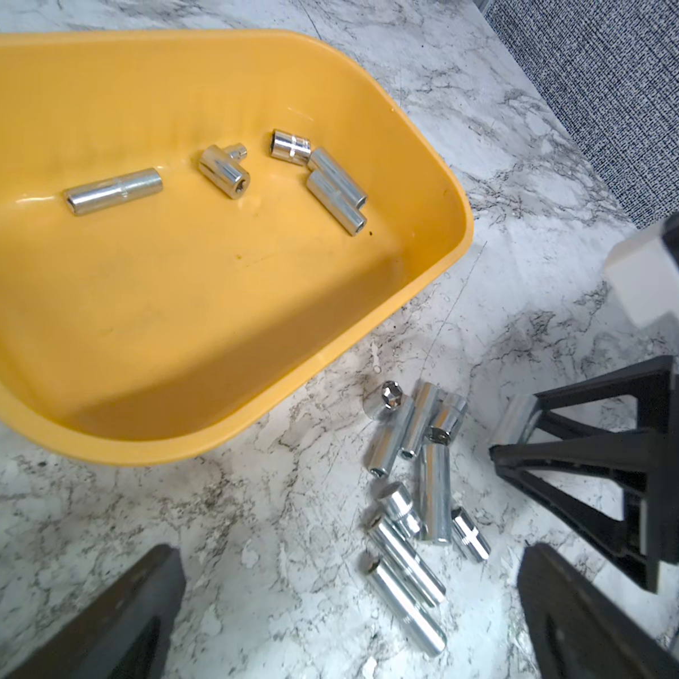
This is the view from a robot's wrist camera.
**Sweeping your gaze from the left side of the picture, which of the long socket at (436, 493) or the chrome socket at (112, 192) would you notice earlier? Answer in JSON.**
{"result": "the chrome socket"}

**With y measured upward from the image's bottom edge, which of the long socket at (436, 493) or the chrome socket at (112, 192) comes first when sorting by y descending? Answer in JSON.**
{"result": "the chrome socket"}

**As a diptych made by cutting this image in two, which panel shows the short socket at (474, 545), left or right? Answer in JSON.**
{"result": "right"}

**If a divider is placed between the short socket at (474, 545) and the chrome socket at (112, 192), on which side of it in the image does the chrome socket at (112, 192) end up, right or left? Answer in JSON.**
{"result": "left"}

